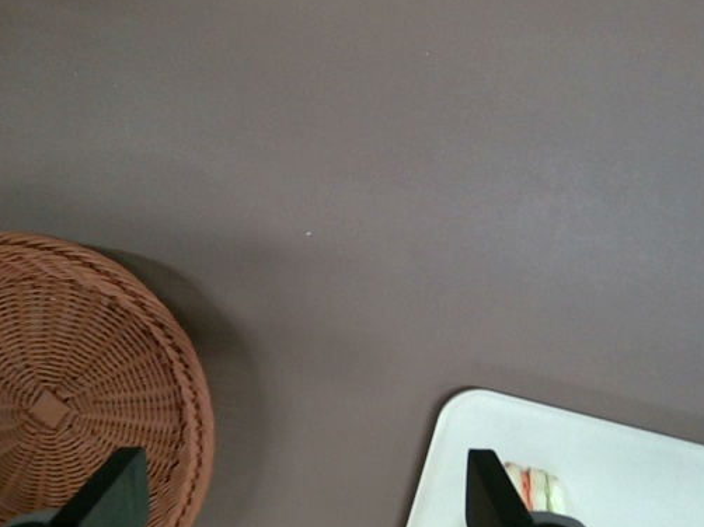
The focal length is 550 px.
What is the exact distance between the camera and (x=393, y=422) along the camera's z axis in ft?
1.470

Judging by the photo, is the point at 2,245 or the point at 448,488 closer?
the point at 2,245

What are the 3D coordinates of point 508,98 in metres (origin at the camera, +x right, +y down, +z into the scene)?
(0.120, -0.127, 0.422)

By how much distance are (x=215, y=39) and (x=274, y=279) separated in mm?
193

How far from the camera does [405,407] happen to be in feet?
1.465

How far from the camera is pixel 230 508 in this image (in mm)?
461

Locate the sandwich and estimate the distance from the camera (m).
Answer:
(539, 485), 0.444 m

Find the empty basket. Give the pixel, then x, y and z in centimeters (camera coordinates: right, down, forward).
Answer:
[25,398], at (-26.8, 11.1, 44.0)

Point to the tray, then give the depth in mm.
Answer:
(642, 477), 441 mm

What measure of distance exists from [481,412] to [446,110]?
9.60 inches

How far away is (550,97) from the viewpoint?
0.421m

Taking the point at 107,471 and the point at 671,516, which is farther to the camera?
the point at 671,516

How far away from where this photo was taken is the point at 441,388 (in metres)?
0.444

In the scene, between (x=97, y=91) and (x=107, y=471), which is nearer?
(x=107, y=471)

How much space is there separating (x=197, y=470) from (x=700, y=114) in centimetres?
46.7

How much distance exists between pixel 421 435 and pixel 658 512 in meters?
0.208

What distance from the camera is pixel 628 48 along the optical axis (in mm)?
416

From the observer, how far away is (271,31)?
42.6cm

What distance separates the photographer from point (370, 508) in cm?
45.6

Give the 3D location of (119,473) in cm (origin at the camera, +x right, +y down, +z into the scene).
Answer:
(-5.6, 5.0, 12.9)
